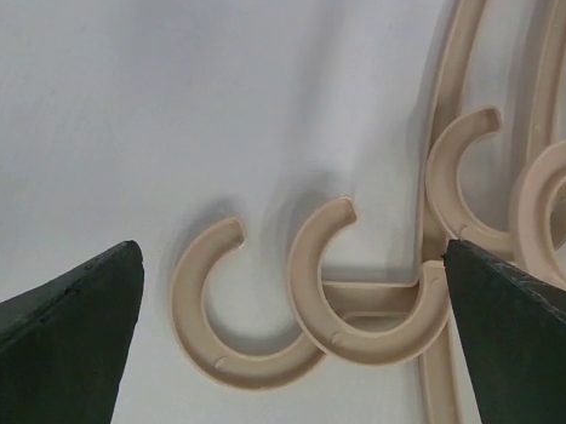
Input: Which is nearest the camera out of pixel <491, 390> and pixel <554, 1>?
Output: Pretty sure it's pixel <491, 390>.
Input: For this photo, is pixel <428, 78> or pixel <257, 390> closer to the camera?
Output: Should be pixel <257, 390>.
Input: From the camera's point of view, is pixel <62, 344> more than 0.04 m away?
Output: Yes
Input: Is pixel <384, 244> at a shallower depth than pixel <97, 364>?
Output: No
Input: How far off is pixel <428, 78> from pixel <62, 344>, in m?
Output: Roughly 0.236 m in a straight line.
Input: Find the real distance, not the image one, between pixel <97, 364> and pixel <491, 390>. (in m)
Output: Best guess: 0.088 m.
